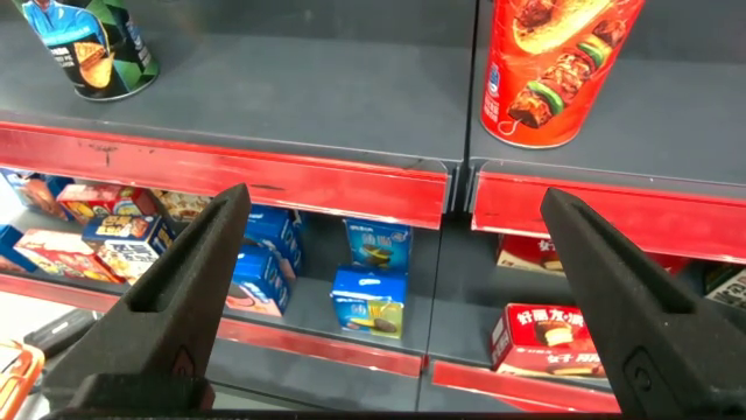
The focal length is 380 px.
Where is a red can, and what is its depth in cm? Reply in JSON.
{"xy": [557, 36], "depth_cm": 19.9}
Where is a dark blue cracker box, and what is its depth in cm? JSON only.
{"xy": [260, 287], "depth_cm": 55.2}
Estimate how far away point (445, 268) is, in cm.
66.6
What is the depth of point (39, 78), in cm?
33.6
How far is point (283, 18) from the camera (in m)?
0.39
